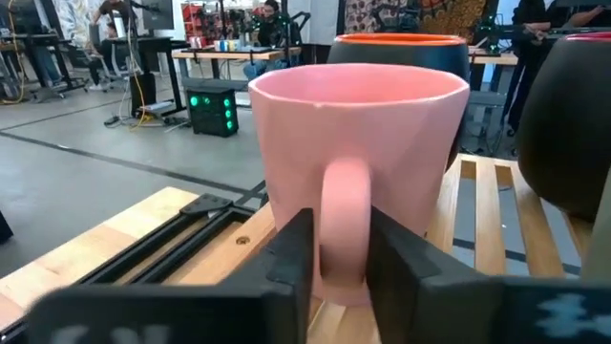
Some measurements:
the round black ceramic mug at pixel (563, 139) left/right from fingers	13.5 cm right.
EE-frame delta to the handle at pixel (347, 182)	0.2 cm right, 2.2 cm up, 1.4 cm back.
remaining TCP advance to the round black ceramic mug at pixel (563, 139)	7.0 cm.
